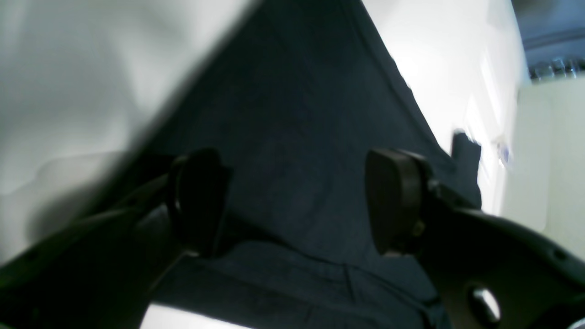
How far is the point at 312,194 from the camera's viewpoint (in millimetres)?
238

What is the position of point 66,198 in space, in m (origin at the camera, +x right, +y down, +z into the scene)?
(-0.118, 0.016, 0.125)

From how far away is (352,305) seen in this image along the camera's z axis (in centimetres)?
26.7

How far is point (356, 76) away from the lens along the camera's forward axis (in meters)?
0.291

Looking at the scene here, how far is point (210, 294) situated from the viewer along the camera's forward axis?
17.3 centimetres

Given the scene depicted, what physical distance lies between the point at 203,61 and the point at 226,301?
172mm

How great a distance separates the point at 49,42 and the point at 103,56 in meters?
0.022

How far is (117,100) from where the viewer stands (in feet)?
0.454

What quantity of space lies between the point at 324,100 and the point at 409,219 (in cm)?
19.4

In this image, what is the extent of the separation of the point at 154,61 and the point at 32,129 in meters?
0.070

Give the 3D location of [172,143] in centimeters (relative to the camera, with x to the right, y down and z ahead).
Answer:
(-8.0, -1.5, 15.8)

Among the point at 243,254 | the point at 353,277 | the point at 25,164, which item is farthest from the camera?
the point at 353,277

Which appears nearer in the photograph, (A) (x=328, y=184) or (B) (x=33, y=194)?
(B) (x=33, y=194)

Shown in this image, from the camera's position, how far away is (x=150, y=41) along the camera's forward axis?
0.148 metres

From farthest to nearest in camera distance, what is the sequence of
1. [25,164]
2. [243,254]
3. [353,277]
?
[353,277] → [243,254] → [25,164]

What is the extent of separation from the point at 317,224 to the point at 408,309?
210 millimetres

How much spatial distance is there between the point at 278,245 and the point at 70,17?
0.636 feet

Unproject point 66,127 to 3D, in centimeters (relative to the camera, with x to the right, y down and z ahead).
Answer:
(-11.8, -2.0, 12.5)

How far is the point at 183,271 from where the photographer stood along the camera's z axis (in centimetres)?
16.3

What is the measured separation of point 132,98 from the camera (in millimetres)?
143

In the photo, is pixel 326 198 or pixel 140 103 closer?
pixel 140 103

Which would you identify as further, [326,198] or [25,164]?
[326,198]

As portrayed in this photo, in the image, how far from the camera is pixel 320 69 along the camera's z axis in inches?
9.81
